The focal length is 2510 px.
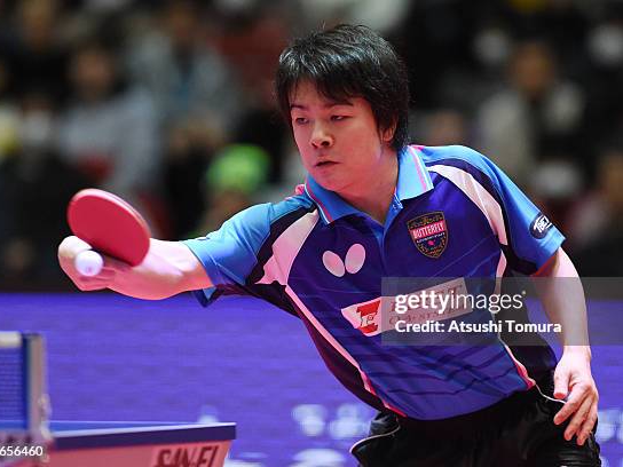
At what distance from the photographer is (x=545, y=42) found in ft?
54.2

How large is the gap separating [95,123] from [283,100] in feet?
34.3

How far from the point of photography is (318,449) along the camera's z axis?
890cm

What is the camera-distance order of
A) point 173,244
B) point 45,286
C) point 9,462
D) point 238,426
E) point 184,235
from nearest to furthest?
point 9,462
point 173,244
point 238,426
point 45,286
point 184,235

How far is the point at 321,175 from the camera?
689 centimetres

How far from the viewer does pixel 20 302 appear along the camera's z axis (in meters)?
10.7

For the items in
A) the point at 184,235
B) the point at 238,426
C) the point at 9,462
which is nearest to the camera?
the point at 9,462

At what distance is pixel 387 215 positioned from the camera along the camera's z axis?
7066 millimetres

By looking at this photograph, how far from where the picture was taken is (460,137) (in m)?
15.8

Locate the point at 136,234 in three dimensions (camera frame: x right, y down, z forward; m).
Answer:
(-0.42, 0.00, 6.04)

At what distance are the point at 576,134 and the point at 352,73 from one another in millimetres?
9031

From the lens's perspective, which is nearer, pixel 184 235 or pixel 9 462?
pixel 9 462

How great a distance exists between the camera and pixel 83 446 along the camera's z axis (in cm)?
567

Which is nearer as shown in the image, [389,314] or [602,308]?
[389,314]

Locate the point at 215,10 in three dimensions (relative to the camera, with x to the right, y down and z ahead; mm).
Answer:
(-712, -1659, 18674)

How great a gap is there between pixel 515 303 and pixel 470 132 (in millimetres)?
9000

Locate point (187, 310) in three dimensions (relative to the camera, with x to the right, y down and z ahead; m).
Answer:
(-0.52, 0.32, 10.42)

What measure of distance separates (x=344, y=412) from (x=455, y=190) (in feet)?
7.34

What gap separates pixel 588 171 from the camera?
15581 mm

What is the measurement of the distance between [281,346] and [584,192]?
573cm

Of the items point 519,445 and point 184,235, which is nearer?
point 519,445

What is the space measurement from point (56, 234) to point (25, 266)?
45 centimetres

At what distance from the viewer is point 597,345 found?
8.99 metres
